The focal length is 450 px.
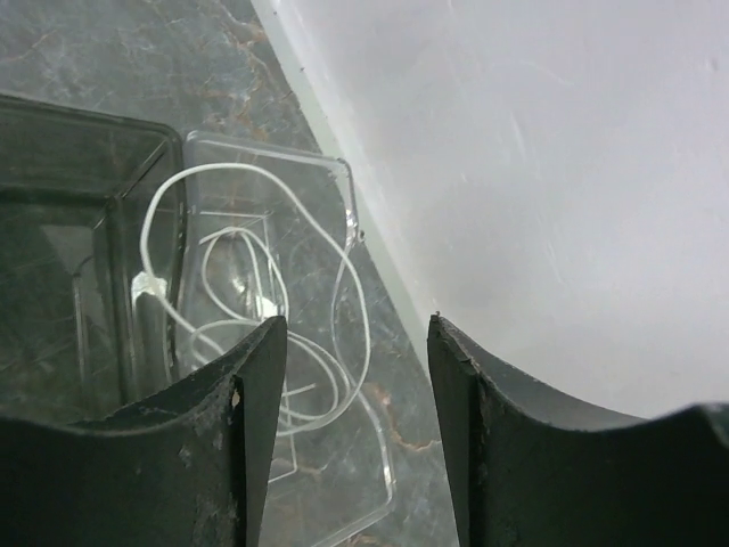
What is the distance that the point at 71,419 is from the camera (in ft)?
0.572

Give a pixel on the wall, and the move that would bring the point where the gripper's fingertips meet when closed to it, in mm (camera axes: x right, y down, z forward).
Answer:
[547,171], offset (104, -75, 95)

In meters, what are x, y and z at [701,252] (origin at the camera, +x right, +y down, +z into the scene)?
(0.166, -0.011, 0.216)

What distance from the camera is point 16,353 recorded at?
16.6 centimetres

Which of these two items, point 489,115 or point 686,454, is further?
point 489,115

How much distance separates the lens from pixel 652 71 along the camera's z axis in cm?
19.8

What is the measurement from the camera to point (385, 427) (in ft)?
0.938

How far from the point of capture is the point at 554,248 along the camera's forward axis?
0.260 meters

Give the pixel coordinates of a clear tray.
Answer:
[309, 160]

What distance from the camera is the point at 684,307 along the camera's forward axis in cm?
23.1

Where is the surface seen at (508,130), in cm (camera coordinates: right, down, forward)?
(8.2, -8.0, 24.8)

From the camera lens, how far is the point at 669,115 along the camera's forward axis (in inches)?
7.92

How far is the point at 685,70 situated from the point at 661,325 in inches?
5.08

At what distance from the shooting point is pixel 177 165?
160 millimetres

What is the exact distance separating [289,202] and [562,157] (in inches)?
6.09

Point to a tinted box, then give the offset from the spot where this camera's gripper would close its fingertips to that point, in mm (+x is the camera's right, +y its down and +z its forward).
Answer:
(68, 171), offset (-110, -57, 19)

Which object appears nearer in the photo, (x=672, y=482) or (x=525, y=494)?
(x=672, y=482)

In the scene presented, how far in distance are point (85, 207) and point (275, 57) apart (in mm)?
155

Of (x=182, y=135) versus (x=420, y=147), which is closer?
(x=182, y=135)

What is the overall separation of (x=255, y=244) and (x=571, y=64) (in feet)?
0.607
